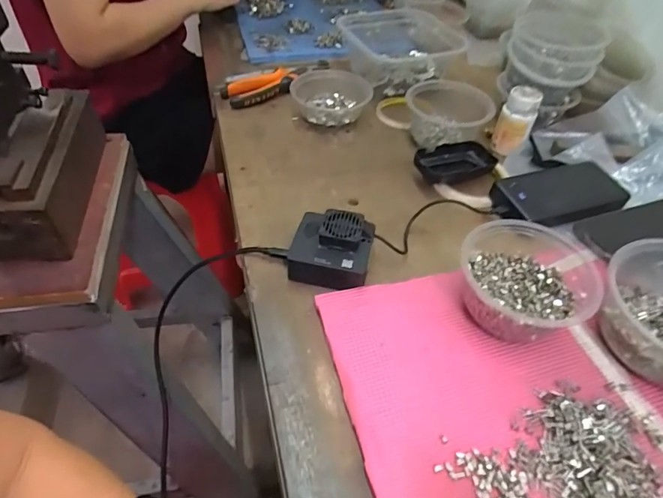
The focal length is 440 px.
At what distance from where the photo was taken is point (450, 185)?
541mm

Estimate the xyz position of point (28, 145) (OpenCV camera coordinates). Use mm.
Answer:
(-326, -111, 478)

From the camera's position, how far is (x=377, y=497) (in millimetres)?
310

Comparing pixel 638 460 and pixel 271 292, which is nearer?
pixel 638 460

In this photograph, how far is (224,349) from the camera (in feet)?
3.278

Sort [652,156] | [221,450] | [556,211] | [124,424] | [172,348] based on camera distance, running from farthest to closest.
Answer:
1. [172,348]
2. [221,450]
3. [124,424]
4. [652,156]
5. [556,211]

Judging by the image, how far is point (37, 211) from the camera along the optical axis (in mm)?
443

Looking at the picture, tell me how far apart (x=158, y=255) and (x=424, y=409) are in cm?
62.2

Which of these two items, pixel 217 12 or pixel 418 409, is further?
pixel 217 12

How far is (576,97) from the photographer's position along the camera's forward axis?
1.980ft

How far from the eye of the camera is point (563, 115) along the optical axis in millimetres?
616

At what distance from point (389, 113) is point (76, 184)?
0.442 metres

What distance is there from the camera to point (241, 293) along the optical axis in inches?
48.13

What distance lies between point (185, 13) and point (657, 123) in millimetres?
786

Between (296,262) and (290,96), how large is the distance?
0.335 meters

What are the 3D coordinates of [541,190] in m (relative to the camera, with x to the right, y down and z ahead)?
(0.241, -0.067, 0.509)

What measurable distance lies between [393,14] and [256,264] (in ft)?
1.736

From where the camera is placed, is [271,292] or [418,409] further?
[271,292]

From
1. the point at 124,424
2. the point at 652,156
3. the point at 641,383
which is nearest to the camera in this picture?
the point at 641,383

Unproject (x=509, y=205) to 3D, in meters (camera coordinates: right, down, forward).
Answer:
(0.205, -0.051, 0.512)

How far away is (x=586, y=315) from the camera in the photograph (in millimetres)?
349

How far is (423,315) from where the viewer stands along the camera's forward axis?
41.2cm

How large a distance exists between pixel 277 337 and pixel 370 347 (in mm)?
86
